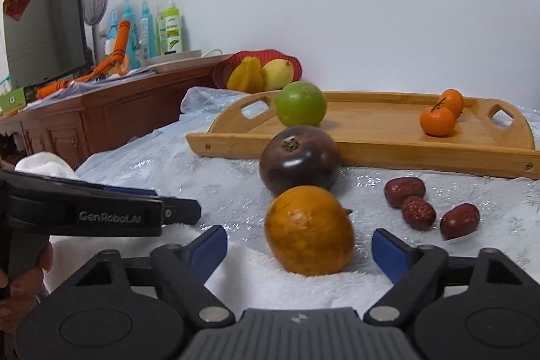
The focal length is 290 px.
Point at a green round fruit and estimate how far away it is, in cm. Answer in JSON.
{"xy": [300, 104], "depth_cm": 31.9}
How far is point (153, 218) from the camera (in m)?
0.147
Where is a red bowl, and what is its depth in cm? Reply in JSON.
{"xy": [224, 68], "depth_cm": 70.3}
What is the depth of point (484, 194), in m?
0.196
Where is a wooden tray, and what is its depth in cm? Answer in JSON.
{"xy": [376, 130], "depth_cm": 33.4}
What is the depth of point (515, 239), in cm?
14.9
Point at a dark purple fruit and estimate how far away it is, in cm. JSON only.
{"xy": [302, 155], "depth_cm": 21.1}
